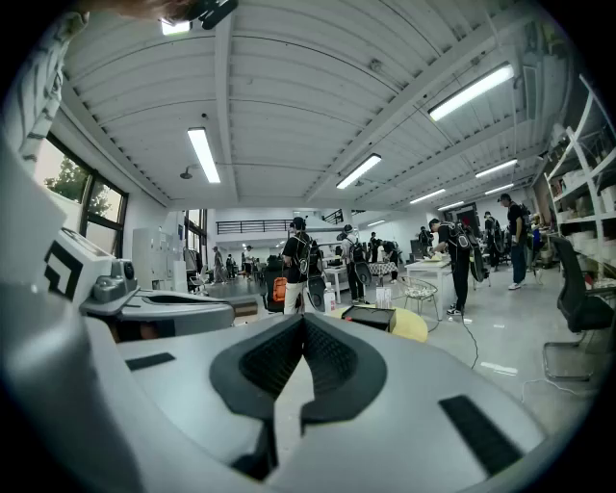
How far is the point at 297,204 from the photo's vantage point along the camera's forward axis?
164.73 inches

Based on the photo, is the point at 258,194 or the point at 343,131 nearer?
the point at 343,131

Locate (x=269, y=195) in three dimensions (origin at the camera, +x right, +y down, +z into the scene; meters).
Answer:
(-1.087, -1.365, 3.944)

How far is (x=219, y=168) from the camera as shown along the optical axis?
240.1 centimetres

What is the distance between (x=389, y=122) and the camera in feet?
4.792

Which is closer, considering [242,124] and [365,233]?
[242,124]

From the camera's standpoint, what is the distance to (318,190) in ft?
11.436

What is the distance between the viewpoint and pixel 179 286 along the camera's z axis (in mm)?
2728

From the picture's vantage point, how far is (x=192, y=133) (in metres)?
1.117

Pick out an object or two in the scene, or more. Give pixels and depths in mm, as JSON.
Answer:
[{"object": "box", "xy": [372, 317], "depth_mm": 620}, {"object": "table", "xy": [411, 325], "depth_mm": 568}]

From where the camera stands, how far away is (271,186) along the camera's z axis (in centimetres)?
345.3

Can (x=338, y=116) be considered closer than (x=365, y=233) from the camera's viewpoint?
Yes

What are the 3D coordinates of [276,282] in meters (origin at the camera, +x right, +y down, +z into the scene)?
(-0.508, 0.637, 2.343)

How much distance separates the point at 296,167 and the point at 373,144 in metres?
1.537

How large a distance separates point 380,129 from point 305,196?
2.773 metres

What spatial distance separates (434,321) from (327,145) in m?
3.188

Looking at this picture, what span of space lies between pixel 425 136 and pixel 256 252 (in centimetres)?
539.9

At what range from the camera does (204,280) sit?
3.496 m
